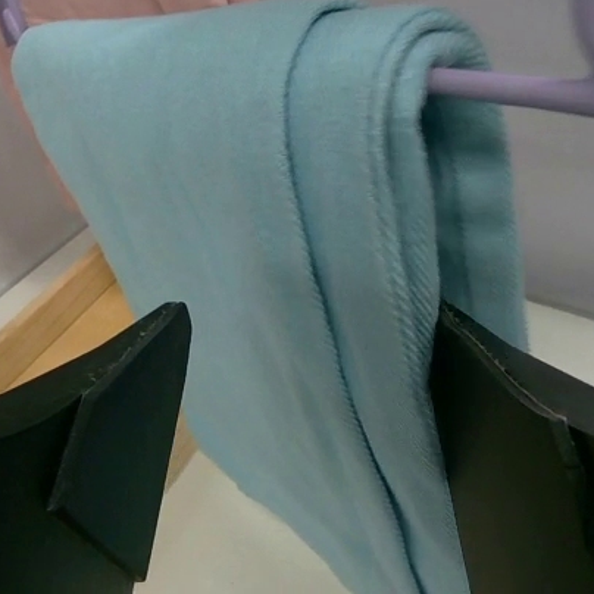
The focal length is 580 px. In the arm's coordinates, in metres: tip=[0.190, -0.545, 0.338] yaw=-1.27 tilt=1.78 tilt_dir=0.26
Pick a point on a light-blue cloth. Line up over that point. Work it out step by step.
Light-blue cloth: at (265, 171)
Going straight down, the gripper lands at: (303, 315)
Gap right in the image ≈ 0.000 m
Gap up in the image ≈ -0.001 m
Image right, in the arm's axes = (cos(yaw), sin(yaw)) = (cos(-1.27), sin(-1.27)) = (0.296, -0.955)
Image up, in the arm's axes = (-sin(yaw), cos(yaw)) = (0.955, 0.296)
Move = gap right × image right + gap up × image up = 0.000 × (0.296, -0.955) + (-0.001) × (0.955, 0.296) = (-0.001, 0.000) m
New position = tip + move = (0.190, -0.545) + (-0.001, 0.000) = (0.189, -0.545) m
Length of the move = √((-0.001)² + 0.000²) = 0.001 m
Lined up to begin with (within 0.02 m)? 0.001 < 0.02, so yes
